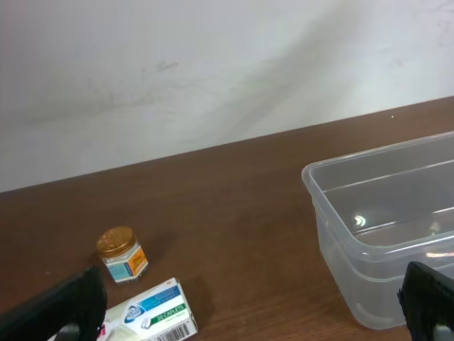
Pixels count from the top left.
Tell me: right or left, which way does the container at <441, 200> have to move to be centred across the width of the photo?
Left
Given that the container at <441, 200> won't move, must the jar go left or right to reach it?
Right
